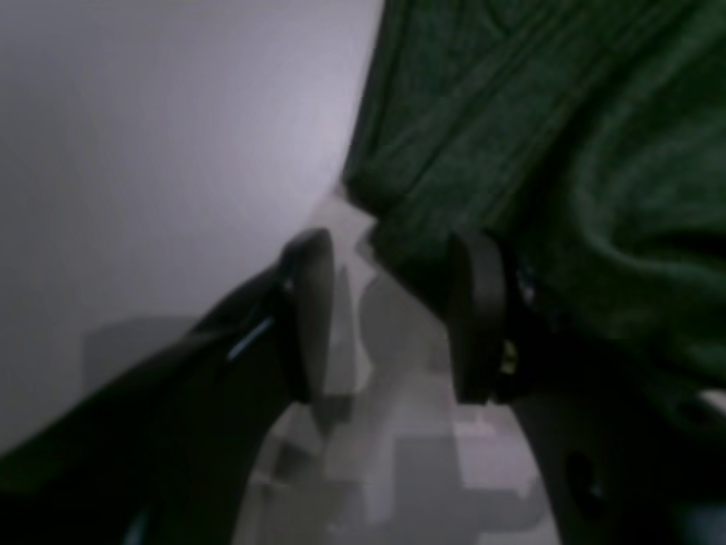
Operator: i need the depth for the point at (x=212, y=130)
Robot: 13.5 centimeters
Operator: What's the depth of the point at (x=431, y=85) in this frame?
Robot: 12.8 centimeters
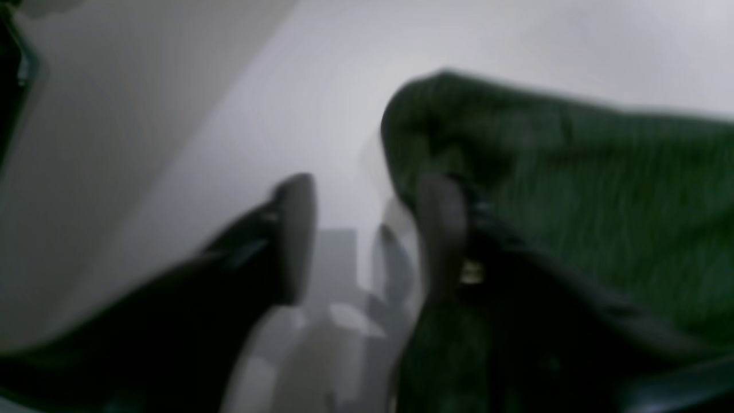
Operator: i need the depth for the point at (x=283, y=334)
Robot: 17.4 centimeters
Operator: What's the depth of the point at (x=84, y=293) in this frame?
Robot: 23.5 centimeters
